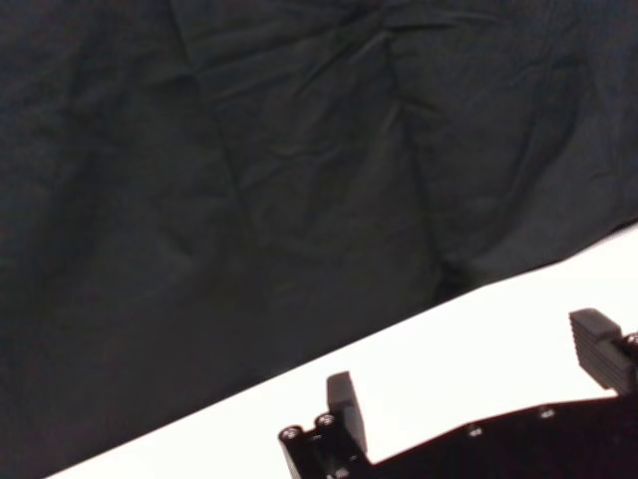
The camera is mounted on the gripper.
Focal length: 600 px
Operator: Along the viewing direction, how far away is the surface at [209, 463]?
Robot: 427 mm.
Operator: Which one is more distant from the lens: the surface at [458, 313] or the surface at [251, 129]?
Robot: The surface at [458, 313].
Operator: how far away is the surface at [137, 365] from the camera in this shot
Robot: 476 mm.
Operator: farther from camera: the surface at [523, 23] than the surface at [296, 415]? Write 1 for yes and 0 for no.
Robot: 1
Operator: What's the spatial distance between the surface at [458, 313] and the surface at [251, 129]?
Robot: 243 mm.
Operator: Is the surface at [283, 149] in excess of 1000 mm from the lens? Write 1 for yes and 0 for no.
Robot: 0
